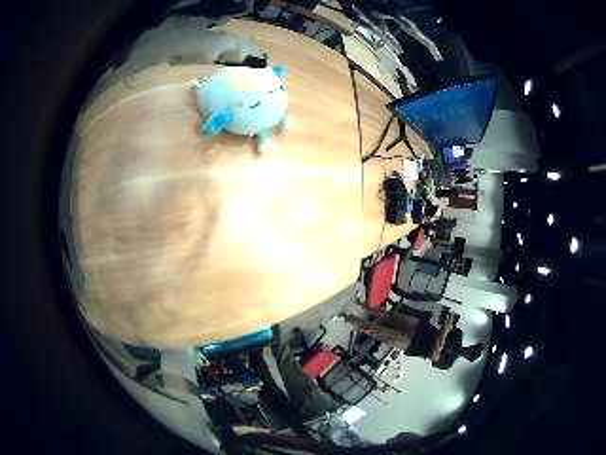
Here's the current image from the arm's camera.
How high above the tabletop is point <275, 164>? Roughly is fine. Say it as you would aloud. Zero centimetres.
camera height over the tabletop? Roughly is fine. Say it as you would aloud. Twenty-four centimetres.
